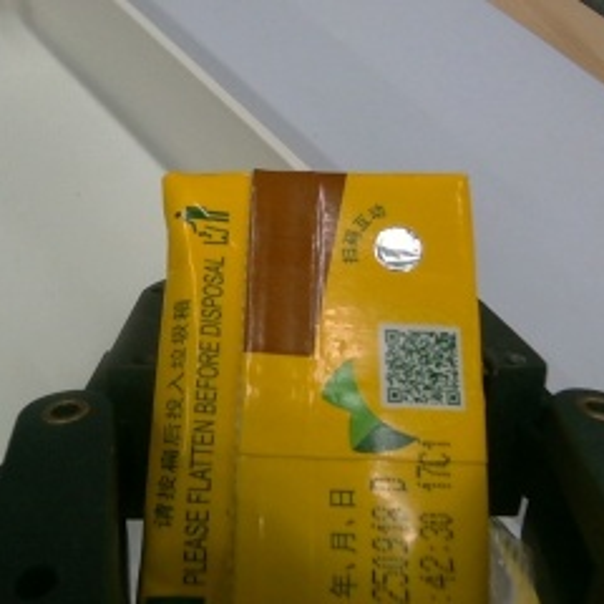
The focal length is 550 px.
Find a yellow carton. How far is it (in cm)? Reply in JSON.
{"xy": [348, 507], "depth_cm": 6.8}
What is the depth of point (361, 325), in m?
0.075
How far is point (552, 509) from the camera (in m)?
0.071
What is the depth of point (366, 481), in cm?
6.9
